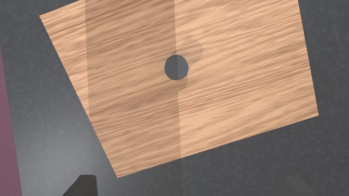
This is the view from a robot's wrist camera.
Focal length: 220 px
Q: Tell which is farther away: point column 255, row 158 or point column 320, row 7. Use a full sentence.
A: From the camera's viewpoint, the farther of point column 255, row 158 and point column 320, row 7 is point column 255, row 158.
Q: Quick one: depth of the cylinder near column 176, row 67? Give it in centimeters. Use a full sentence.
A: In camera coordinates, the cylinder near column 176, row 67 has a depth of 33.3 centimeters.
Q: distance camera point column 327, row 106
Give it in centimeters. Use a full sentence.
A: Seen from the camera, point column 327, row 106 lies at a depth of 38.2 centimeters.
Q: please estimate depth for point column 31, row 18
Give it in centimeters. Use a full sentence.
A: Relative to the camera, point column 31, row 18 sits at a depth of 34.1 centimeters.
Q: Please determine whether point column 161, row 23 is closer to the camera than point column 156, row 148. Reply YES or NO.
A: YES
Q: The cylinder near column 176, row 67 from point column 320, row 7, distance? Give it in centimeters. Use a full sentence.
A: The distance from the cylinder near column 176, row 67 to point column 320, row 7 is 24.4 centimeters.
